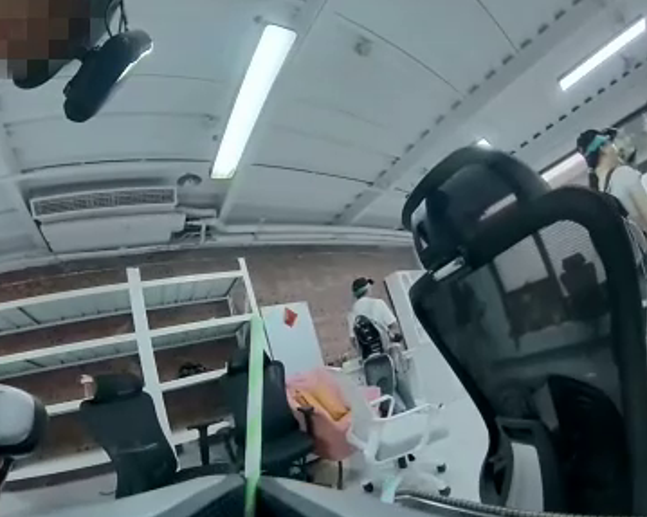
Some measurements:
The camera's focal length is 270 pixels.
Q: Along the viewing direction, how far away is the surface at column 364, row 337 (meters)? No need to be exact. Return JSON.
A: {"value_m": 2.56}
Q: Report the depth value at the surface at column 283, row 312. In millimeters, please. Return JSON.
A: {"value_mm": 2417}
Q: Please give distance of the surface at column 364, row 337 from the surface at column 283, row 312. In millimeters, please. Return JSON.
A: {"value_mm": 818}
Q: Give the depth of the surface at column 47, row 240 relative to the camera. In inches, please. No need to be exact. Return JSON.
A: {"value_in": 66}
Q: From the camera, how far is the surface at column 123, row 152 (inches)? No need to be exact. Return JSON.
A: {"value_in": 71}
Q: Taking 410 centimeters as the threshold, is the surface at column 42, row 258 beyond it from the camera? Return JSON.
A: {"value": false}
